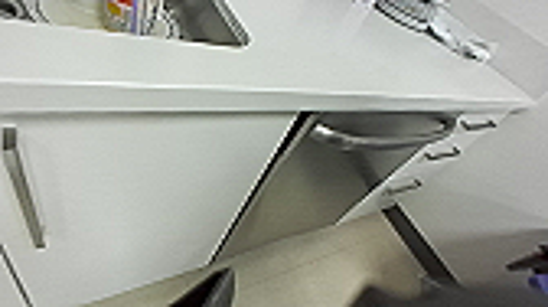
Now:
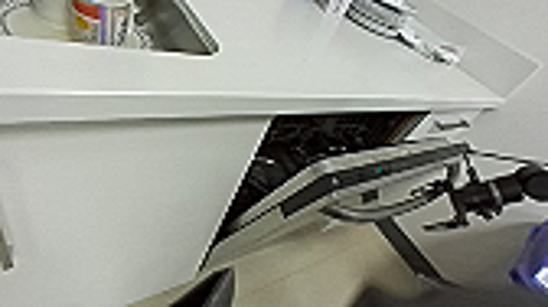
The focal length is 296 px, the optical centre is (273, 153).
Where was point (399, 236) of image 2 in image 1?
[412, 234]
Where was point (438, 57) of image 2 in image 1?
[470, 53]
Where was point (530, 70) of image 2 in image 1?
out of view
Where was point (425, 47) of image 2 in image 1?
[457, 43]
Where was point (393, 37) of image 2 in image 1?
[422, 31]
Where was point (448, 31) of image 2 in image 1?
[482, 28]
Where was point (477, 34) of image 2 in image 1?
[513, 32]
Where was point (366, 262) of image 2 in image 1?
[377, 255]
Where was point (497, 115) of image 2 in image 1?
[526, 117]
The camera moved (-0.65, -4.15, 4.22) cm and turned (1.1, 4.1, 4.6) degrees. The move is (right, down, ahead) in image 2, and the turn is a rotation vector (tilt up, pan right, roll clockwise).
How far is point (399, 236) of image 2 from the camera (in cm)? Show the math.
Same point in image 1: (412, 234)
Lens distortion: small
Corrected for the turn = (412, 234) rotated by (-1.1, -4.1, -4.6) degrees = (394, 227)
Parallax in y = 227 - 236 = -9 px, too small to triangulate
Estimated depth ≈ 162.2 cm
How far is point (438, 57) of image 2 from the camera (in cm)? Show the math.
Same point in image 1: (470, 53)
Lens distortion: small
Corrected for the turn = (470, 53) rotated by (-1.1, -4.1, -4.6) degrees = (432, 49)
Parallax in y = 49 - 57 = -8 px, too small to triangulate
Estimated depth ≈ 114.0 cm
